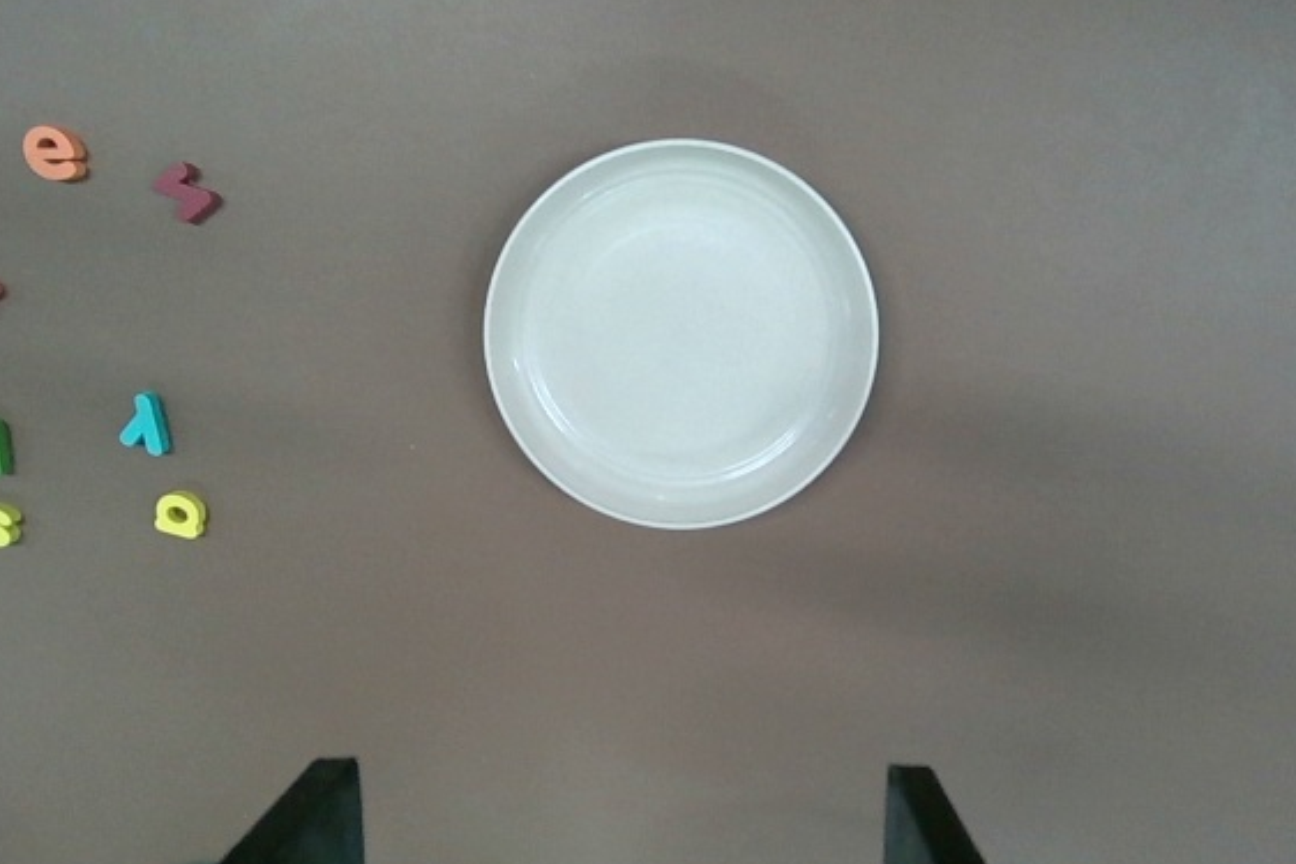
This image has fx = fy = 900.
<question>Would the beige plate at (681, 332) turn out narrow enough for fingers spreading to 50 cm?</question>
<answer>yes</answer>
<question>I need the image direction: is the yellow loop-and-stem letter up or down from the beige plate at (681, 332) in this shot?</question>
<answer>down</answer>
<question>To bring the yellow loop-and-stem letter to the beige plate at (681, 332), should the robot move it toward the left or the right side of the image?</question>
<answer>right</answer>
